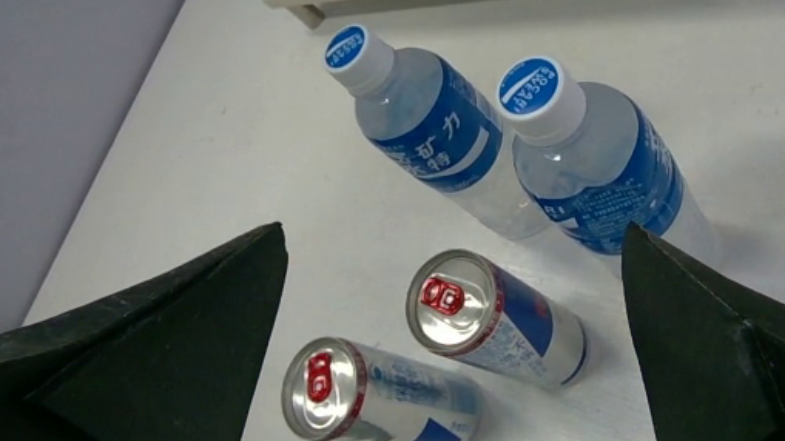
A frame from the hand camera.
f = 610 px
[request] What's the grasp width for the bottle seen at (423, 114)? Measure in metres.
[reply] approx. 0.061 metres
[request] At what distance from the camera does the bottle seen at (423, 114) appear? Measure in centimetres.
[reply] approx. 31.7 centimetres
